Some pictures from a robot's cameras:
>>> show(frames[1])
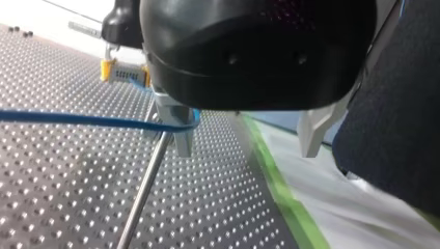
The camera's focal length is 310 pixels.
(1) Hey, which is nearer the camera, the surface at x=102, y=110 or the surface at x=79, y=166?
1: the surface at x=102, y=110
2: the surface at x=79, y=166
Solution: 2
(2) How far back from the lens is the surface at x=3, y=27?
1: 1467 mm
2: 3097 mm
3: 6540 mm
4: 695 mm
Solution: 4
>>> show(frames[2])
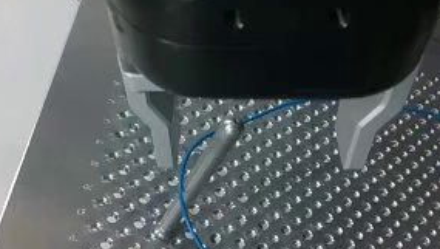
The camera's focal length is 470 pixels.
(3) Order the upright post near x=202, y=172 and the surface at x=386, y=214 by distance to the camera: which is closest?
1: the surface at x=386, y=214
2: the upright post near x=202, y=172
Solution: 2
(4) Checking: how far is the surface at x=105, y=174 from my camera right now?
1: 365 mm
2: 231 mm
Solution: 1
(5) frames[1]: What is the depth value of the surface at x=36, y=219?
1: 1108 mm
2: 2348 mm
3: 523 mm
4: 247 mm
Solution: 4
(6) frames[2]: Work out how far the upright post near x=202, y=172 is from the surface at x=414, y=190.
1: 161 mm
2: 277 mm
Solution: 2
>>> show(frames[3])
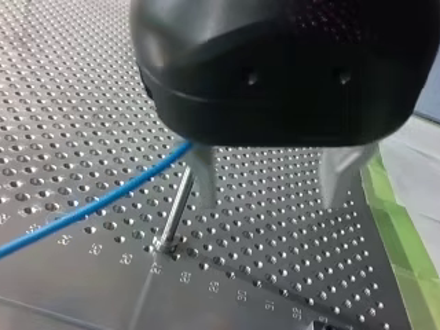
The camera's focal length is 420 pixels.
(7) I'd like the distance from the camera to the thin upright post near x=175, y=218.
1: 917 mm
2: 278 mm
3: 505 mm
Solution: 2
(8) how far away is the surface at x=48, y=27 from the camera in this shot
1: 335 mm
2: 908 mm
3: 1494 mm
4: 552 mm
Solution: 4
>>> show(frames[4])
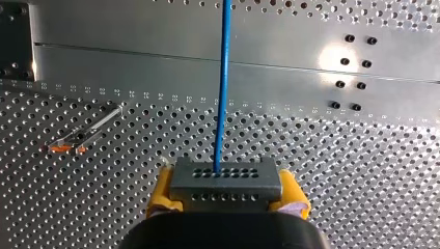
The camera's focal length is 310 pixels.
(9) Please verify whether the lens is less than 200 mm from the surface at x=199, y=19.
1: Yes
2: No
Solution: 2
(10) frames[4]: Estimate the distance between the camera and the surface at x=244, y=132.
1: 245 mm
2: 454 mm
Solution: 2
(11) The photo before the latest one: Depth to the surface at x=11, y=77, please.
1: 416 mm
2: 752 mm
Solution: 1
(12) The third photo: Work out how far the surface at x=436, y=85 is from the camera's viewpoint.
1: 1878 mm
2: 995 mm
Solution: 2
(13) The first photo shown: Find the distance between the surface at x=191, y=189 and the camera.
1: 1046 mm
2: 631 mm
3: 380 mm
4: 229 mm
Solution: 3
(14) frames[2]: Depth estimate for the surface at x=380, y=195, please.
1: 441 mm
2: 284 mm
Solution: 1
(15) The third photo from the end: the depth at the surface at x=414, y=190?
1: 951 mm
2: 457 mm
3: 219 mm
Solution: 2
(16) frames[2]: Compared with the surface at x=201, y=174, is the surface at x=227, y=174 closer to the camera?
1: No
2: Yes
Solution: 1
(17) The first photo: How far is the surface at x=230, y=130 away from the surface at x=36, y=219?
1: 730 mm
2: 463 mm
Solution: 2
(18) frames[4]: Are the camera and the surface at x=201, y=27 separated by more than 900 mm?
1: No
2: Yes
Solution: 1
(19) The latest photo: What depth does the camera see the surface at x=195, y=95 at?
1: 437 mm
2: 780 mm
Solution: 1
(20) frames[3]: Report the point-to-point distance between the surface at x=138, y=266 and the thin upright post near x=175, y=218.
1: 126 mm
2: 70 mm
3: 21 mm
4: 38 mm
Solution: 4
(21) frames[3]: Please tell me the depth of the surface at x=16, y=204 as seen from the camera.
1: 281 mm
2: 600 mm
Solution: 1
